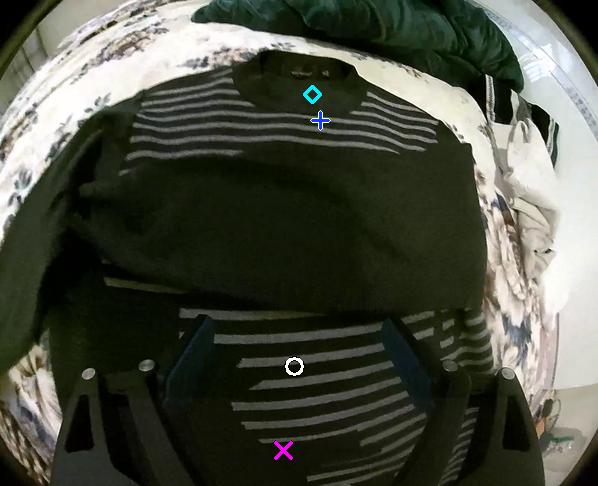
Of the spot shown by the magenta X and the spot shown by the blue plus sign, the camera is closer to the spot shown by the magenta X.
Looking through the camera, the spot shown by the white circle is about 16.4 centimeters away.
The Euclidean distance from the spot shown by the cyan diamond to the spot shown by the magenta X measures 37.5 centimeters.
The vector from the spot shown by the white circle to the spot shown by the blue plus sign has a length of 24.7 centimeters.
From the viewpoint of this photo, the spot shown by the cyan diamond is 23.7 centimeters away.
